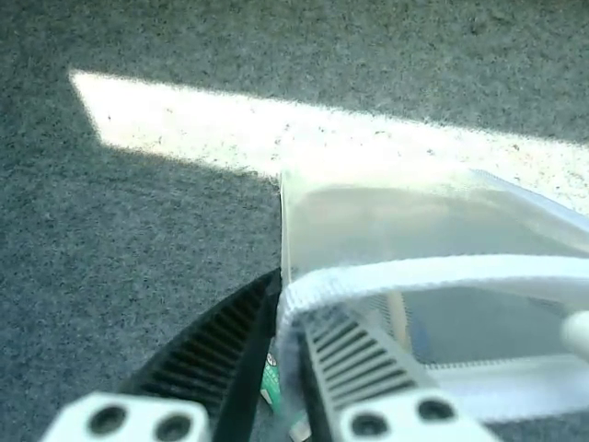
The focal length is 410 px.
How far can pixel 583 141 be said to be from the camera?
0.309 metres

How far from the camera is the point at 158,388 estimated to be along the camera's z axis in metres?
0.085

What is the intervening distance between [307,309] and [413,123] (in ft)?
0.782

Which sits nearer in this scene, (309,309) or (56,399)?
(309,309)

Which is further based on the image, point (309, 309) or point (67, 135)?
point (67, 135)

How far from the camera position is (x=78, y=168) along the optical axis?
29.6 centimetres

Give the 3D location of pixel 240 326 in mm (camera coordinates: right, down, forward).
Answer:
(-14, 28, 108)

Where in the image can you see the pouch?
(415, 230)

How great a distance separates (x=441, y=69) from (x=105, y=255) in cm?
27.9

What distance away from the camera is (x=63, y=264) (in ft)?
0.944

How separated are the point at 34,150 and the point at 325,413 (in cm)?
30.1

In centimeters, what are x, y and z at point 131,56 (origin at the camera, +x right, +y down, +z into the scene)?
(-12.0, -12.0, 30.8)

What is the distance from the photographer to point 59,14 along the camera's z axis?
310 mm

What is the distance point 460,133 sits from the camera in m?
0.307

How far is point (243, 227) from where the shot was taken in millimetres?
293

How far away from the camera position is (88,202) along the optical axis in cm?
29.3

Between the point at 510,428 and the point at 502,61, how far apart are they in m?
0.263

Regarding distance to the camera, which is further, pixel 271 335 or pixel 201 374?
pixel 271 335
